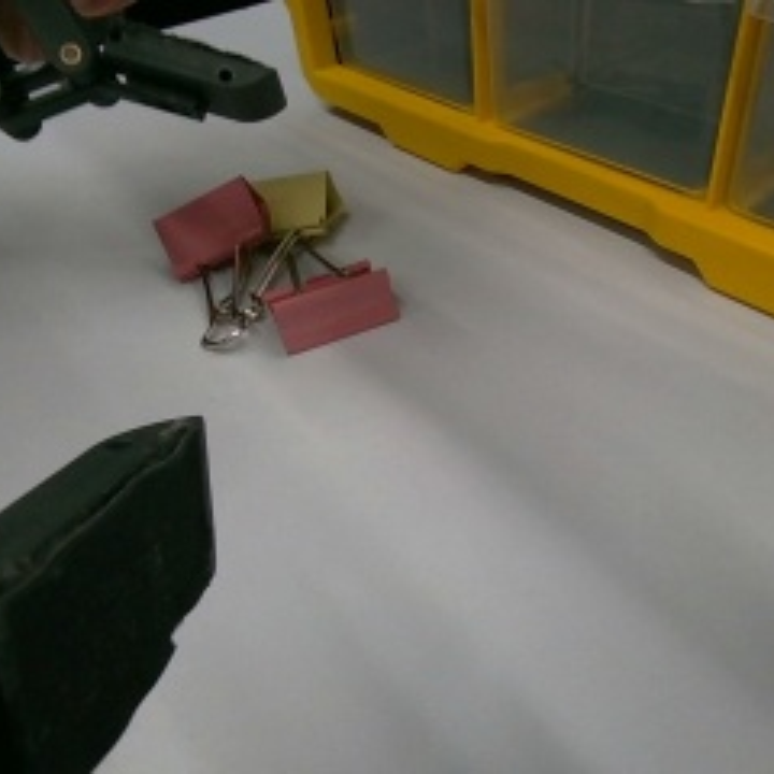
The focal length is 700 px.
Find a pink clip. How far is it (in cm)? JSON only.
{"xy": [220, 220], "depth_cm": 27.5}
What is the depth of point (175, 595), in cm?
8.3
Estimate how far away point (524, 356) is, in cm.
23.8
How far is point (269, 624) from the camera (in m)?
0.172
